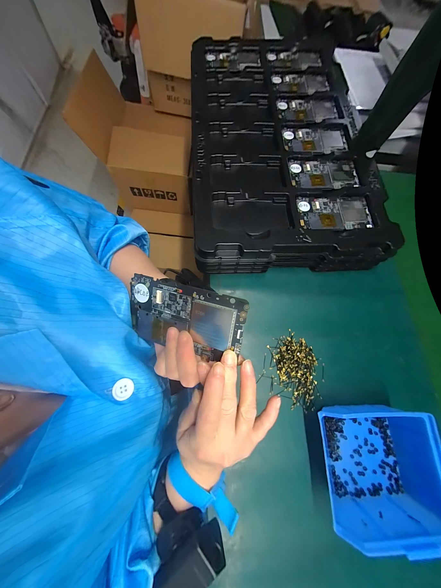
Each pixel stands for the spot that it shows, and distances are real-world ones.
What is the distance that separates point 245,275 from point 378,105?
0.408 meters

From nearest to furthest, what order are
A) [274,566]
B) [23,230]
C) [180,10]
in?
[23,230]
[274,566]
[180,10]

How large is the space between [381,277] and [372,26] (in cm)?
76.3

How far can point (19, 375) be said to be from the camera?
0.438ft

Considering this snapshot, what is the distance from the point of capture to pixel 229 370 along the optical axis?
0.526 ft

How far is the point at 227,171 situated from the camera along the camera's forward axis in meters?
0.350

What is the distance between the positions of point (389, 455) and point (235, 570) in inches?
9.77

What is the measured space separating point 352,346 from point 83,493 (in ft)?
1.214

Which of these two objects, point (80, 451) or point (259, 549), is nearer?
point (80, 451)

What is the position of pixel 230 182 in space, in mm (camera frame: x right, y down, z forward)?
(20, -216, 362)

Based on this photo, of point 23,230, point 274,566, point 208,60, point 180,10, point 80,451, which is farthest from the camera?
point 180,10

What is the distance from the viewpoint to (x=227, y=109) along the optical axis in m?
0.401

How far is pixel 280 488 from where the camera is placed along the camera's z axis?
259 mm

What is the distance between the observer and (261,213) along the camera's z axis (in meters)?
0.322

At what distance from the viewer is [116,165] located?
730mm

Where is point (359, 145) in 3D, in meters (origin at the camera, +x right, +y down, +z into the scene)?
(0.289, -0.308, 0.389)

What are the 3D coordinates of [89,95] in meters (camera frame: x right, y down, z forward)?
(-0.572, -0.866, 0.818)

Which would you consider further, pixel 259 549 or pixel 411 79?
pixel 411 79

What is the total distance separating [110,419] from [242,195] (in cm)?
35.0

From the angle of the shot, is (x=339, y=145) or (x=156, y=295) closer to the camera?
(x=156, y=295)

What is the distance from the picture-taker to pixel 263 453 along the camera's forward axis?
0.870 feet

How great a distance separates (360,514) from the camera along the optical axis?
8.91 inches

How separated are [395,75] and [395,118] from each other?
6.1cm
